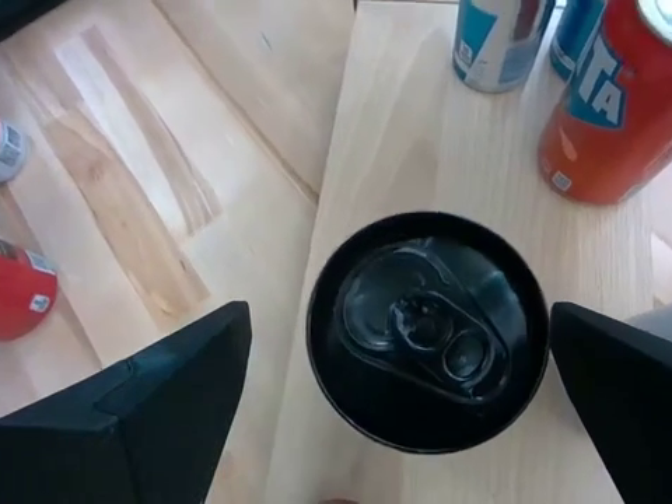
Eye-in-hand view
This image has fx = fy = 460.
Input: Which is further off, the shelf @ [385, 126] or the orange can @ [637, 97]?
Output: The shelf
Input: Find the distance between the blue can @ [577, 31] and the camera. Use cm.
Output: 25.1 centimeters
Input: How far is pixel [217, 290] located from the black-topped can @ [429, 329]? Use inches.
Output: 9.8 inches
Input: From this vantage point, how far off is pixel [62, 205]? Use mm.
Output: 371 millimeters
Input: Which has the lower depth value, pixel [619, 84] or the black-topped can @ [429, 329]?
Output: The black-topped can @ [429, 329]
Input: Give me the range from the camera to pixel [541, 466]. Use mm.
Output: 222 millimeters
